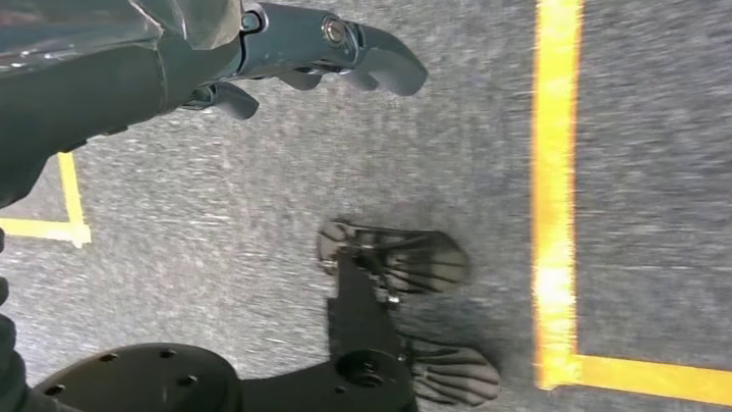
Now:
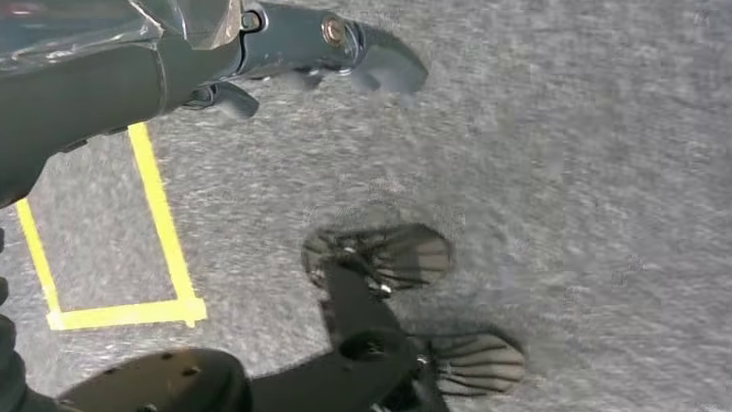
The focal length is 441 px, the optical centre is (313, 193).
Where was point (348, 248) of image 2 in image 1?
[365, 244]
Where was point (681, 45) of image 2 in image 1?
out of view
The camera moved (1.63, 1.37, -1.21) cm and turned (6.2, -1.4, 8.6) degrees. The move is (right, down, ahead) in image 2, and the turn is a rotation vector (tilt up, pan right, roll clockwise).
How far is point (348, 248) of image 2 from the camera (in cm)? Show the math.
Match in image 1: (365, 244)
Lens distortion: small
With the camera's turn undone = (365, 244) rotated by (-6.2, 1.4, -8.6) degrees = (388, 284)
Parallax in x = 388 - 348 = 40 px
Pixels from centre = 388 - 313 = 75 px
Depth = (focal length × move right - pixels from centre × move ahead) / parallax = (441 × 1.63 - 75 × (-1.21)) / 40 = (718.83 - (-90.75)) / 40 = 809.58 / 40 = 20.2 cm
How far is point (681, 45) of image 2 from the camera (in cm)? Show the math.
Match in image 1: out of view, so can't triangulate
Depth by eye ≈ 13.5 cm
